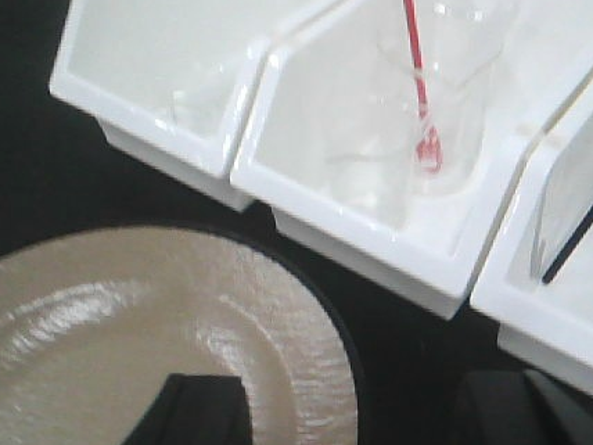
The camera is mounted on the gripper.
> Which of these two is further from the camera: the spot at pixel column 239, row 21, the spot at pixel column 456, row 151? Tell me briefly.
The spot at pixel column 239, row 21 is the more distant one.
> Ranking the spot at pixel column 317, row 246 and the spot at pixel column 171, row 300 by distance from the camera, which comes out farther? Tell me briefly.
The spot at pixel column 317, row 246 is further away.
> Depth reading at the spot at pixel column 444, row 386, in centimeters? Tell me briefly.
I'd say 37.4 cm.
> I'd like to know the distance between the spot at pixel column 239, row 21 and the spot at pixel column 444, row 386. Give it in centimeters. Tell me briefly.
It comes to 34.3 cm.
> how far is it the spot at pixel column 171, row 300 to the spot at pixel column 317, row 246
Give it in centimeters. Tell me briefly.
10.7 cm or so.
> Measure how far the spot at pixel column 456, row 151 and the spot at pixel column 69, row 31 are from each other. Give it in centimeters. Tell me briefly.
It's about 27.1 cm.
> Report the depth value at the spot at pixel column 143, row 146. Give it in centimeters. Tell me briefly.
Roughly 47.2 cm.
